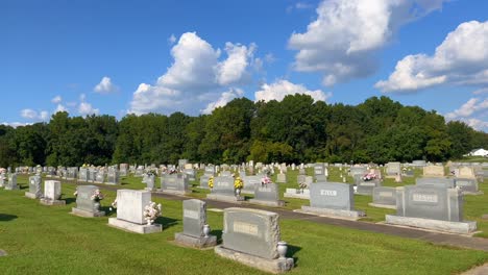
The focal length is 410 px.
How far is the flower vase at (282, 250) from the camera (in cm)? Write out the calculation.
Endpoints: (282, 240), (282, 258)
Actual size: about 36.5 cm
Size in pixels = 258 - 240 = 18 px
Distance from the camera = focal length * actual size / size in pixels = 410 * 36.5 / 18 = 831.4 cm
